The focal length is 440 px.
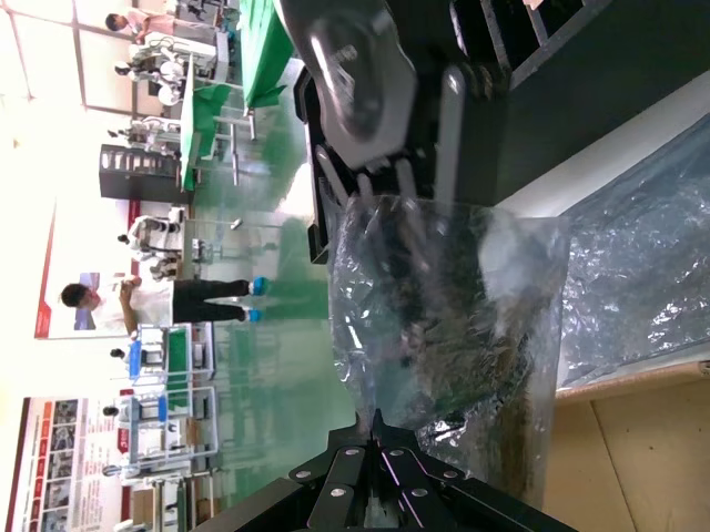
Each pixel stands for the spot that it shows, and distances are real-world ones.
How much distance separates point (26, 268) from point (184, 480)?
13.460 feet

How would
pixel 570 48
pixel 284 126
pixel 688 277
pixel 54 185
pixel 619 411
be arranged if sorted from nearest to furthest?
pixel 570 48, pixel 688 277, pixel 619 411, pixel 284 126, pixel 54 185

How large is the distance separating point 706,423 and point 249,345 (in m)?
4.737

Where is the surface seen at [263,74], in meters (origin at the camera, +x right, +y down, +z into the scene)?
(-0.366, -0.784, 1.794)

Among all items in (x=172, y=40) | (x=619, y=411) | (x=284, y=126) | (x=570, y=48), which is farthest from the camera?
(x=172, y=40)

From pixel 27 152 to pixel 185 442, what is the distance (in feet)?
17.764

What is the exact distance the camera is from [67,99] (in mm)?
6960

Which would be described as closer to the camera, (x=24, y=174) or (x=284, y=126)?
(x=284, y=126)

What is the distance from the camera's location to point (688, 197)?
1.136ft

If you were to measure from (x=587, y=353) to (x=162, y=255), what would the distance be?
4973 mm

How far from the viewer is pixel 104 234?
7283mm

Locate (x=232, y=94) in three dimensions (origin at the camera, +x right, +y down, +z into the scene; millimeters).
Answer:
(-1367, -1935, 4955)

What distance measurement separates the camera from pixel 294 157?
3.711 meters

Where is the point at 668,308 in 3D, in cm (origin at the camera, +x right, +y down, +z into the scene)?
(25.8, 3.7, 35.1)

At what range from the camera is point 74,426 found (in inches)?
244.36

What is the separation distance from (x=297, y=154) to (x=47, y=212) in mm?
5658

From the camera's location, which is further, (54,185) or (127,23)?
(54,185)

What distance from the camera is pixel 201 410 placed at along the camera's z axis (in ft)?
20.322

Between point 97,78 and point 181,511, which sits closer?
point 181,511

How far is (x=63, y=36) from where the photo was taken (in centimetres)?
602.5

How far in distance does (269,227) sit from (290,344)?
1.266m

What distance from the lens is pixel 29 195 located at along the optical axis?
22.843 feet

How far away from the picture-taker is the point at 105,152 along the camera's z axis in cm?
695.0
